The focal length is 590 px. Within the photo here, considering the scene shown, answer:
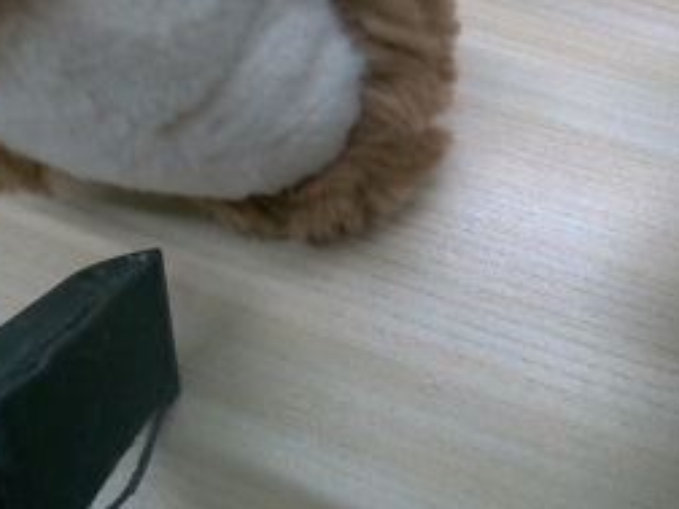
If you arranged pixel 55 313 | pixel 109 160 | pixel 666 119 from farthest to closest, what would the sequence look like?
pixel 666 119 → pixel 109 160 → pixel 55 313

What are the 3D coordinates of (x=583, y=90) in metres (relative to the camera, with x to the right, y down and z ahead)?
(0.052, -0.035, 0.119)

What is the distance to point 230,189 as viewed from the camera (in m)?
0.10

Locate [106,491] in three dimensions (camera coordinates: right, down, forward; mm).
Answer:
(-35, 36, 95)

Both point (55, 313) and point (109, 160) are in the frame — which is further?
point (109, 160)

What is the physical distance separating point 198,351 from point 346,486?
34 mm

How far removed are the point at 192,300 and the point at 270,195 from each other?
0.079 ft

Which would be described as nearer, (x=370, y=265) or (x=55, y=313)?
(x=55, y=313)

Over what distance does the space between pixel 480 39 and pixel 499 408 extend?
8.1 cm

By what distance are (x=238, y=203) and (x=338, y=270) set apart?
0.02 metres

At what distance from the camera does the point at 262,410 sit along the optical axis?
100 millimetres

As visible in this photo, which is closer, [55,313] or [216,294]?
[55,313]

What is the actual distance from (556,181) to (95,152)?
3.18 inches

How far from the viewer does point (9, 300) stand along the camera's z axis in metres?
0.11

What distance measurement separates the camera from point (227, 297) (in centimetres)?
10.9

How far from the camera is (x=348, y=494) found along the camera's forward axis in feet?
0.31

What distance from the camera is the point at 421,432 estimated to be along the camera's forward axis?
95 millimetres

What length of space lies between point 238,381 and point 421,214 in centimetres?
4.5

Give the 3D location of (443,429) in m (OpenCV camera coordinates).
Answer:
(0.017, 0.028, 0.095)

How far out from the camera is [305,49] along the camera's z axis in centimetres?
8.5

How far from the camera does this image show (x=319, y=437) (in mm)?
97

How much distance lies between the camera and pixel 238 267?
11.1 cm

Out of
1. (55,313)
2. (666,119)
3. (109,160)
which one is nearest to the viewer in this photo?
(55,313)
